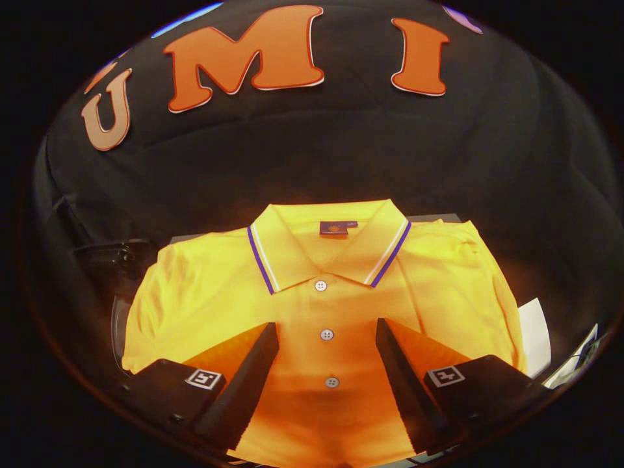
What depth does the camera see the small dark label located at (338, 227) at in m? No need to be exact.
about 0.23 meters
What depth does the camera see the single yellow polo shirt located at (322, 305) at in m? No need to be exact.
about 0.16 meters
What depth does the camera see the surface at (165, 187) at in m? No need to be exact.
about 0.50 meters
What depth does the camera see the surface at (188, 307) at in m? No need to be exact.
about 0.17 meters
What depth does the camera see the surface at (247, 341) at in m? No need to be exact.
about 0.11 meters
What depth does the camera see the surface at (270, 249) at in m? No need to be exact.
about 0.21 meters
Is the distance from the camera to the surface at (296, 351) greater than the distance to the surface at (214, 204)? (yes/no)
no
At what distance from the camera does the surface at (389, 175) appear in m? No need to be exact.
about 0.54 meters
